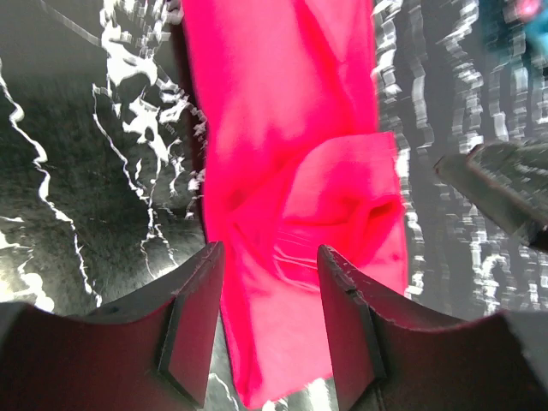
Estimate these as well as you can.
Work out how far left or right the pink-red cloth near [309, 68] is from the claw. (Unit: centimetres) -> Roughly 2.5 cm right.
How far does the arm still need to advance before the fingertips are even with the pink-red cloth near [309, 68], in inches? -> 5.7 in forward.
